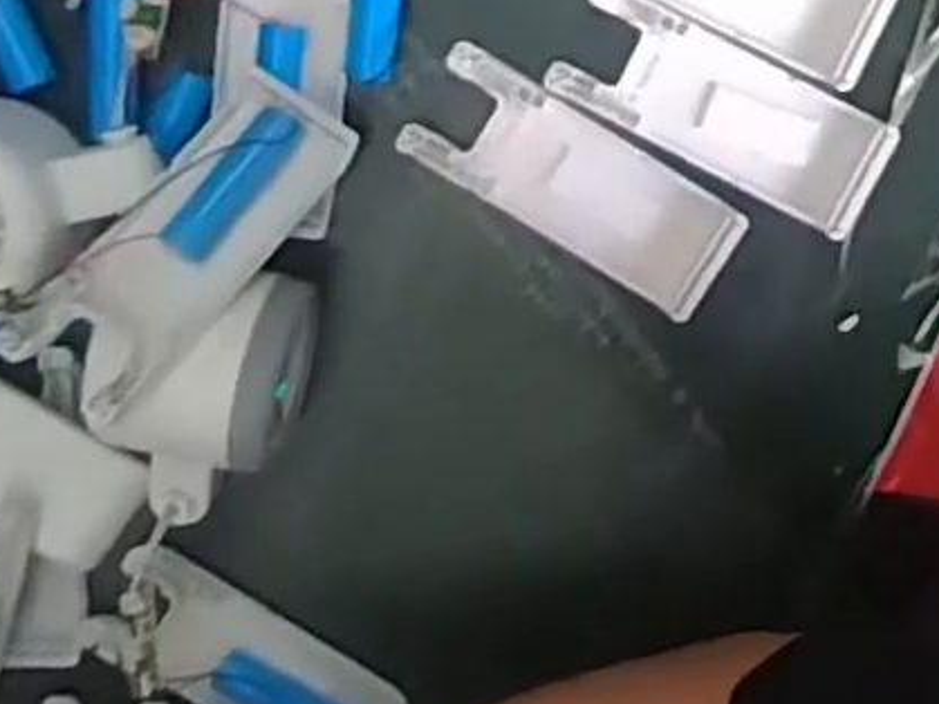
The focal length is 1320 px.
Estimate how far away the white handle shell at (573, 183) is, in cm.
40.7
